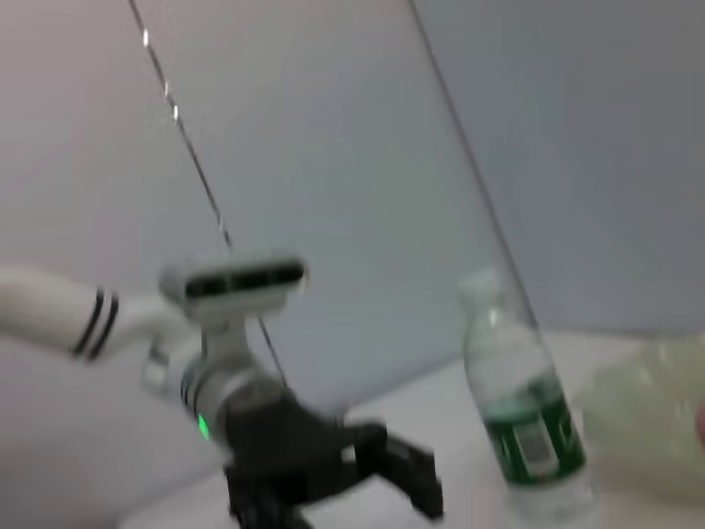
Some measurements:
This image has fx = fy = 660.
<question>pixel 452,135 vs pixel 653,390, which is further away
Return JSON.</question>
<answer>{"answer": "pixel 452,135"}</answer>
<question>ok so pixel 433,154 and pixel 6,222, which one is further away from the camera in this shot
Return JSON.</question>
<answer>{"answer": "pixel 433,154"}</answer>
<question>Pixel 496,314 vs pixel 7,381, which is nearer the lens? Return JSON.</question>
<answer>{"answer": "pixel 496,314"}</answer>
